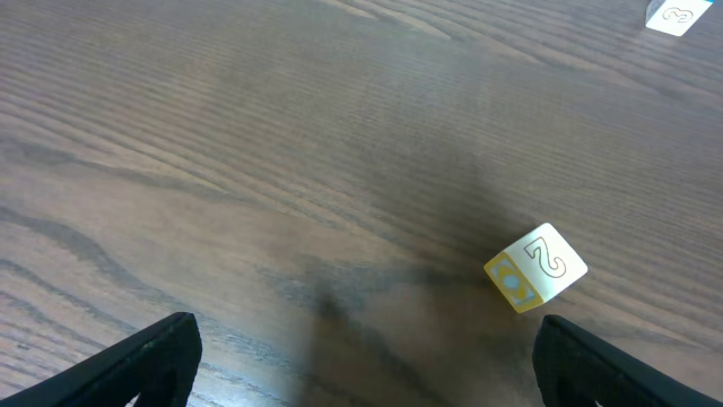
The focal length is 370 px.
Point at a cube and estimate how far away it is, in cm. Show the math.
Pixel: (538, 266)
Endpoints: (503, 293), (568, 244)
Apparent size = √((568 - 503)² + (293 - 244)²) = 81 px
Actual size ≈ 4.0 cm
Distance from the camera = focal length × actual size / apparent size = 370 × 4.0 / 81 = 18.3 cm
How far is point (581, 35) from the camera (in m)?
0.29
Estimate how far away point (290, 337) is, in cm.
18.2
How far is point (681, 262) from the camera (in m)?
0.21
